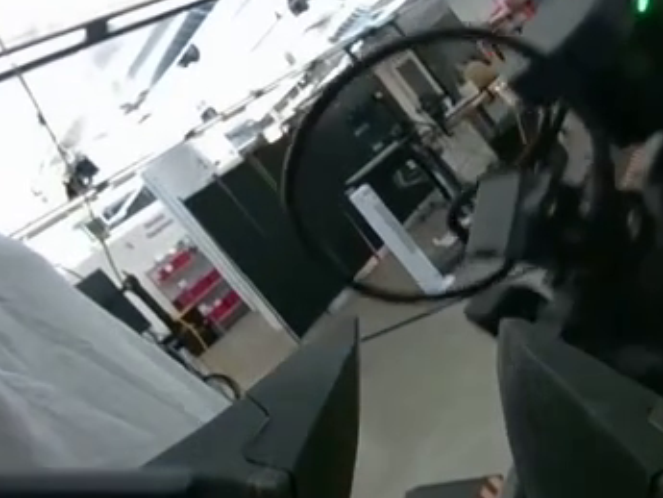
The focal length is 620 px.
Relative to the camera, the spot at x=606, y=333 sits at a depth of 23.2 cm.
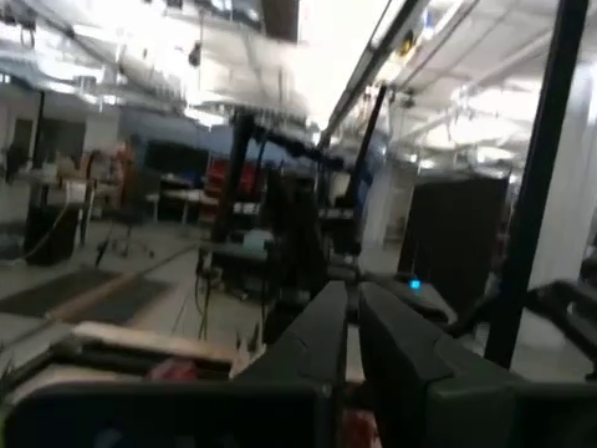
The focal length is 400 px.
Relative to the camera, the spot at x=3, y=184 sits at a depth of 418.9 cm.
